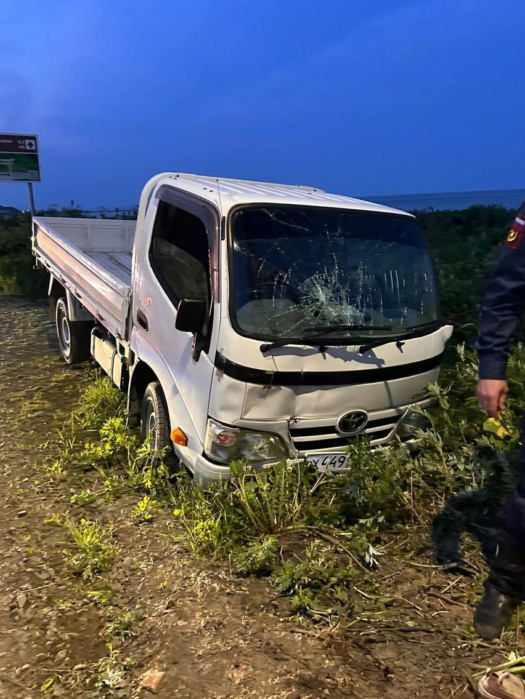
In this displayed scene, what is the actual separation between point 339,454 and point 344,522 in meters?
0.41

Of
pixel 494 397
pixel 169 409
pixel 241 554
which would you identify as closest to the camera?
pixel 494 397

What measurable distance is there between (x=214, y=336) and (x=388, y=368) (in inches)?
43.7

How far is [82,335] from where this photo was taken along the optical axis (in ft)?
22.7

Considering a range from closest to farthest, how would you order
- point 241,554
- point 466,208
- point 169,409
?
1. point 241,554
2. point 169,409
3. point 466,208

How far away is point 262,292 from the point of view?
349 centimetres

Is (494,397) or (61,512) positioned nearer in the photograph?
(494,397)

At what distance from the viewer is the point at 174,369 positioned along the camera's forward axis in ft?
12.6

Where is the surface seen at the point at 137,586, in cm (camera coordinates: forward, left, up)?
(315, 69, -132)

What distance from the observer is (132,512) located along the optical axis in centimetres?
388

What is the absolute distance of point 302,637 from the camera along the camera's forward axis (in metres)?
2.72

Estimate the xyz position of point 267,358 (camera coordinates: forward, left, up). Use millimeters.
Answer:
(3246, -27, -51)

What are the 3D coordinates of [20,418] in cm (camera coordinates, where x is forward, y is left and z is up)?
(557, 237, -67)

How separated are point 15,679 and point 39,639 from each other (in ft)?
0.81

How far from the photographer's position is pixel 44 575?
10.7 feet

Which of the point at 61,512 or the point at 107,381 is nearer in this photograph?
the point at 61,512

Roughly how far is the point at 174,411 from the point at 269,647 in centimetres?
164

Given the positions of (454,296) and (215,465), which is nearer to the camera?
(215,465)

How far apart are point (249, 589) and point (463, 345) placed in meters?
2.66

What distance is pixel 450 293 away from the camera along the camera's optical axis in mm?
6075

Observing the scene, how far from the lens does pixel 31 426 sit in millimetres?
5421

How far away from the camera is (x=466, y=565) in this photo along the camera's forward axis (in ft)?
10.2

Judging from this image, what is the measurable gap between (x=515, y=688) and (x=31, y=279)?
11820mm
